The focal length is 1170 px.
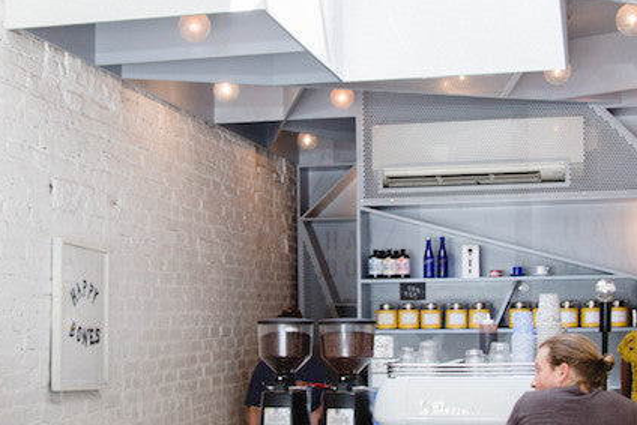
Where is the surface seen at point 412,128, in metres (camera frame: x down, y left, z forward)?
(-0.55, -0.61, 7.61)

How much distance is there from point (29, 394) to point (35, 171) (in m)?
0.94

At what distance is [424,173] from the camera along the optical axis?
24.5 feet

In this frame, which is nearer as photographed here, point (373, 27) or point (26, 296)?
point (26, 296)

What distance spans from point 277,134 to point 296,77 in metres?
3.00

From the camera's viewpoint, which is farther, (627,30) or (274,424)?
(627,30)

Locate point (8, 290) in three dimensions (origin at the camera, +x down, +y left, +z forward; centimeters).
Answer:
(31, 126, 482)

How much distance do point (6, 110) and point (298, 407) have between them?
5.73ft

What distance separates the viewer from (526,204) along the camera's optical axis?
7616 millimetres

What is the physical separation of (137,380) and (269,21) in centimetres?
219

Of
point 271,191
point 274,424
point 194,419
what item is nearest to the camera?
point 274,424

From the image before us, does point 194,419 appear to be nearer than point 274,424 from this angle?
No

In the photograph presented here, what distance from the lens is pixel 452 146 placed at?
7.55m

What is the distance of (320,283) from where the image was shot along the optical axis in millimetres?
9801

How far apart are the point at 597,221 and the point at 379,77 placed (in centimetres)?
229

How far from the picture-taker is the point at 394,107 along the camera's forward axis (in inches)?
301

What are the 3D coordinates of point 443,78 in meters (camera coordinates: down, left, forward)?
(-0.77, -0.72, 6.66)

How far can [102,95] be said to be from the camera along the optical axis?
5854mm

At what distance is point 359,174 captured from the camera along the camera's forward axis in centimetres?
771

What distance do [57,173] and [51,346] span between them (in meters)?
0.78

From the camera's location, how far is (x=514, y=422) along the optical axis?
3.62 m

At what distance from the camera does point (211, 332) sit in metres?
7.51

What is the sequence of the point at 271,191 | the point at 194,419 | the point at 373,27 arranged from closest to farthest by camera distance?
the point at 373,27 → the point at 194,419 → the point at 271,191
